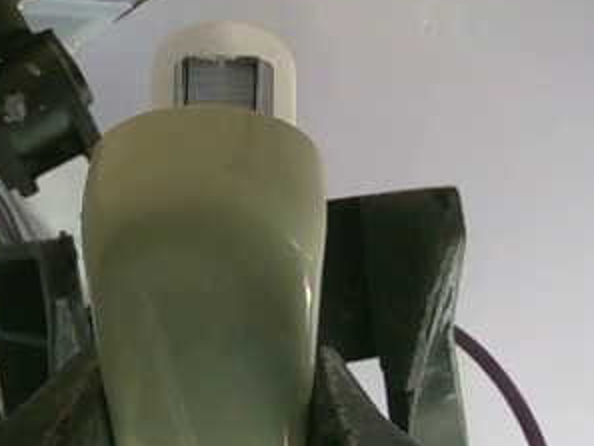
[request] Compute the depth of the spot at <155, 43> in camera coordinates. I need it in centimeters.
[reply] The camera is 83.8 centimeters from the spot at <155, 43>.
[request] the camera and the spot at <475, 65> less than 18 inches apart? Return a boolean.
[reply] false
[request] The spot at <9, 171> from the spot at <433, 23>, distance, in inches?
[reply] approx 15.8 inches
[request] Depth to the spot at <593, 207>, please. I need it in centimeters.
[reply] The depth is 74.2 centimeters.
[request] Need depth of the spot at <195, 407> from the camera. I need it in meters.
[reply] 0.112 meters.
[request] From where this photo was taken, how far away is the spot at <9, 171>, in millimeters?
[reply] 512 millimeters from the camera.
